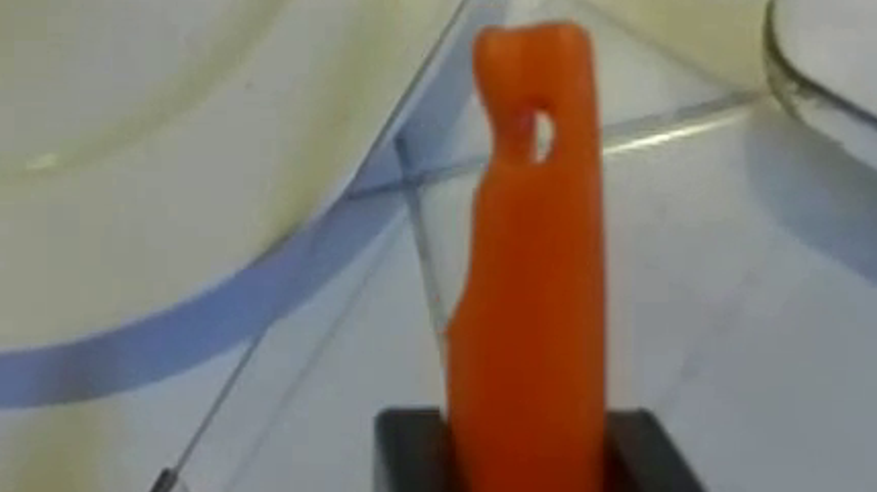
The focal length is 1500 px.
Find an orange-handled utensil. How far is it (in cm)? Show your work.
Pixel: (536, 260)
Endpoints: (446, 380), (603, 377)
Size in pixels = sqrt((603 - 446)^2 + (380 - 377)^2) = 157 px
True size: about 1.7 cm
Depth = focal length * true size / size in pixels = 1500 * 1.7 / 157 = 16.2 cm
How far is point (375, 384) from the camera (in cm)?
29.0
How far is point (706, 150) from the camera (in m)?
0.277
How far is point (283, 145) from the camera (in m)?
0.275
